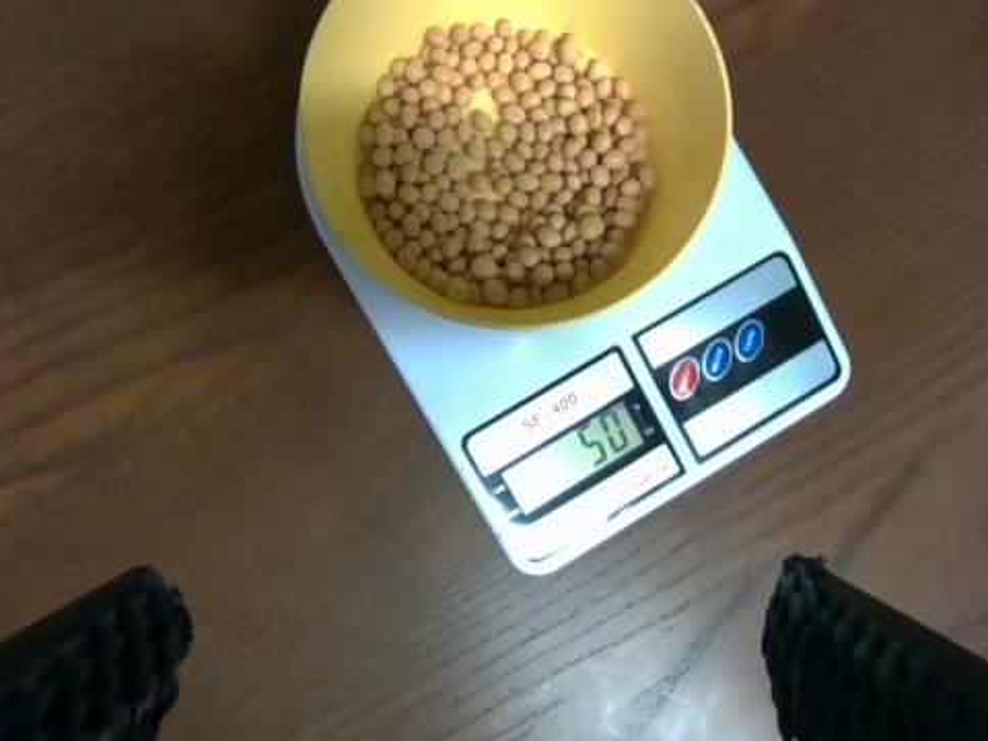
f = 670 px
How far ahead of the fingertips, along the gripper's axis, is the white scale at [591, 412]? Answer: 0.143m.
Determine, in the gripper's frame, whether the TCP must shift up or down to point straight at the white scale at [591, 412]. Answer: Down.
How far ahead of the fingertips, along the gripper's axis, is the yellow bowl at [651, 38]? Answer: 0.165m.
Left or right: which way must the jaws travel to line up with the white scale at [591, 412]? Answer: Right.
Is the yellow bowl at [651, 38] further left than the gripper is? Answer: No.
